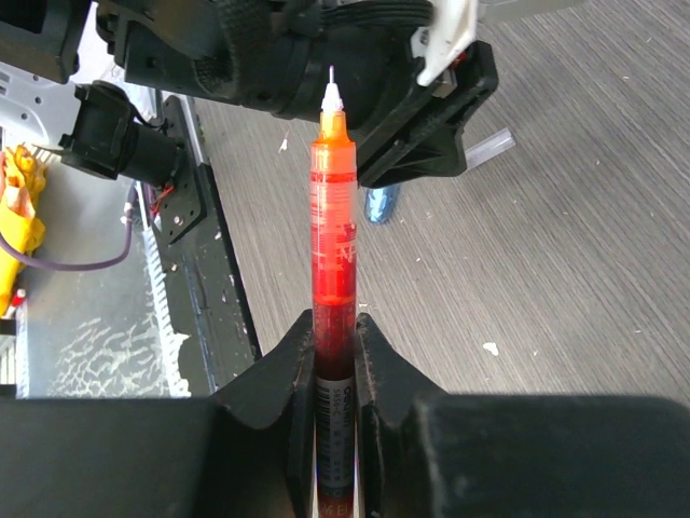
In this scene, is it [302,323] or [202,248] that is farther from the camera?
[202,248]

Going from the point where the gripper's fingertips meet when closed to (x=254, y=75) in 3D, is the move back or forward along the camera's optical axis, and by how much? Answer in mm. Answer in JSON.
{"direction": "forward", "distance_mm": 25}

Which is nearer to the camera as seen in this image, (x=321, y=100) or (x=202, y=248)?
(x=321, y=100)

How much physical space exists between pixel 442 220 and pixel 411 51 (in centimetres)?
16.2

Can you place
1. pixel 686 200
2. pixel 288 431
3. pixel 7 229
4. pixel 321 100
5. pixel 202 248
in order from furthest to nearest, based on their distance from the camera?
pixel 7 229
pixel 202 248
pixel 686 200
pixel 321 100
pixel 288 431

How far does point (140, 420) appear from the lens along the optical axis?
33 millimetres

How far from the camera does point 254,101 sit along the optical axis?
0.193 metres

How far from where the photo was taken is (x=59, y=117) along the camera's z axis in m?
0.418

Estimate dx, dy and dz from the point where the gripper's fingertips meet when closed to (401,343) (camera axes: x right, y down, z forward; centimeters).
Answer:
(4.4, 4.1, 18.7)

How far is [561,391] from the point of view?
0.267m

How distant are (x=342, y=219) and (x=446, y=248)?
0.811ft

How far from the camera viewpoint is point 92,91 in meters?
0.440

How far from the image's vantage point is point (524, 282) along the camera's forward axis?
0.961 feet

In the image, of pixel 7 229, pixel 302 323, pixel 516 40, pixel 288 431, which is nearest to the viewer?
pixel 288 431

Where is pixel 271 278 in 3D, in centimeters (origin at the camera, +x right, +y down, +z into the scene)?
(-6.8, 1.8, 43.1)

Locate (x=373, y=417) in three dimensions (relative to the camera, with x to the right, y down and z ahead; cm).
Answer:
(0.4, 2.4, 7.1)

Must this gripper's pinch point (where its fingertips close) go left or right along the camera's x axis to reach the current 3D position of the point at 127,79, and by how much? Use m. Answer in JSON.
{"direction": "left", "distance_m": 0.078}

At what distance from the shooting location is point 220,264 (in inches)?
18.80

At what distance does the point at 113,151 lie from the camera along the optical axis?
1.548 ft

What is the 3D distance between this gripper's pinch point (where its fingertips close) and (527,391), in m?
0.183

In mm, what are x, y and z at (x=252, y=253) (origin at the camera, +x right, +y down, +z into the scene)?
(-90, -6, 454)

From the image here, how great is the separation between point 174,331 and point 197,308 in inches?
1.66

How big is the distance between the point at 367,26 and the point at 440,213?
16.9 cm

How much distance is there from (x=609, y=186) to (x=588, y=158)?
2.3 centimetres

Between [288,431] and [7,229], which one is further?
[7,229]

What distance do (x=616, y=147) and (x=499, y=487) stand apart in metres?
0.301

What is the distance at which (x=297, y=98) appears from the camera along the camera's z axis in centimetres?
19.5
